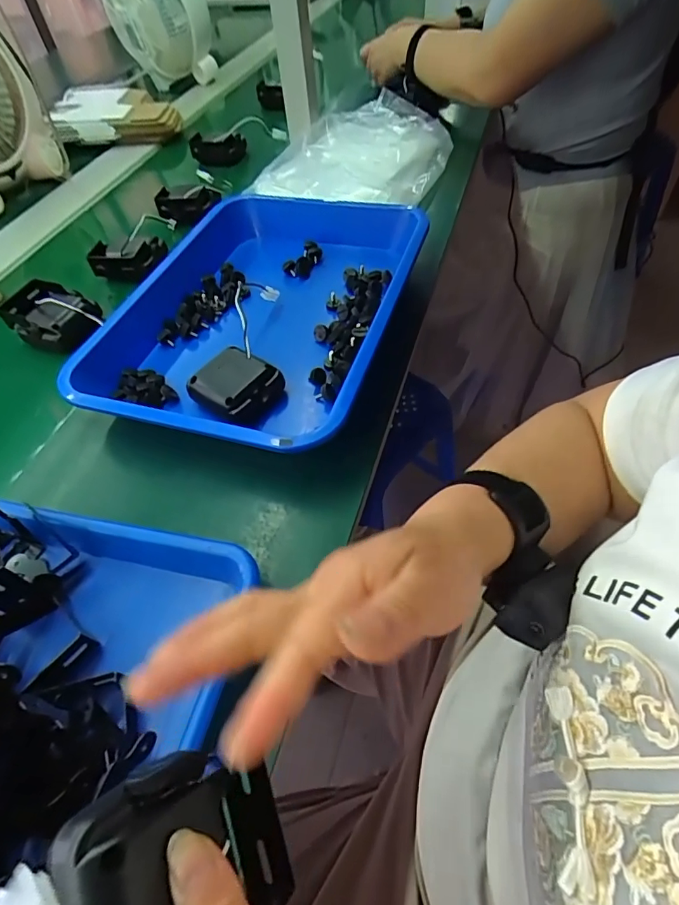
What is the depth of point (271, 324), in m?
0.466
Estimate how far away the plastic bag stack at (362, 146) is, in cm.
68.1
